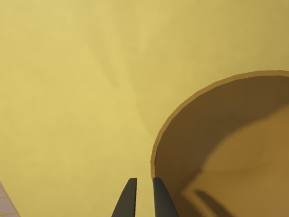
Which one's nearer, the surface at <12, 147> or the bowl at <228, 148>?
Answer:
The bowl at <228, 148>
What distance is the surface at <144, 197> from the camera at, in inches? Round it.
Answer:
~7 in
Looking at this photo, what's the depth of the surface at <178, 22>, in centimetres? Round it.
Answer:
~13 cm
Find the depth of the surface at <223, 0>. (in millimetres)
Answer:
~119 mm
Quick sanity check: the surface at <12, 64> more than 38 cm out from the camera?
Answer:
No
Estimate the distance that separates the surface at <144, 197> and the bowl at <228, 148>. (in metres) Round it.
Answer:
~0.10 m
